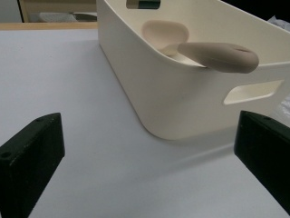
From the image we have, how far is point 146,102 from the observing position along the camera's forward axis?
194mm

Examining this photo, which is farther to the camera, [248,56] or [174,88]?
[174,88]

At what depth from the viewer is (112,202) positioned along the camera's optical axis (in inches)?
6.13

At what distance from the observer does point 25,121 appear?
0.649 feet

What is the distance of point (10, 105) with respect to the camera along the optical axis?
8.23 inches

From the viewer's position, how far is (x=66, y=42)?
339 mm

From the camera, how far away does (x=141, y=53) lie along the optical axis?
175 mm

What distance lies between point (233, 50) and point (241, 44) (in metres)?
0.23

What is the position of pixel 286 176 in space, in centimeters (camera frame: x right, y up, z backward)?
(5.0, -2.4, -7.4)

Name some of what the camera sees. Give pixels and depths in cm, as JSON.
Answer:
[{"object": "bin", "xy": [190, 91], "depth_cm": 15.9}]

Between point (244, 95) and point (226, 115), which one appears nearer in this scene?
point (226, 115)

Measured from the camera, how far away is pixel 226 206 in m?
0.17

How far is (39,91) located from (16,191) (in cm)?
20.3

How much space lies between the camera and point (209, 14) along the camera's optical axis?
1.155 feet

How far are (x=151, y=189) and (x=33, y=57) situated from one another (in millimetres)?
257

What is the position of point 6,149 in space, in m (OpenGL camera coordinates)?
(-0.046, -0.013, -0.061)

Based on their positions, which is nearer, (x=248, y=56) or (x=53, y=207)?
(x=248, y=56)

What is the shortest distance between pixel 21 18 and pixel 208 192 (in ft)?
4.78
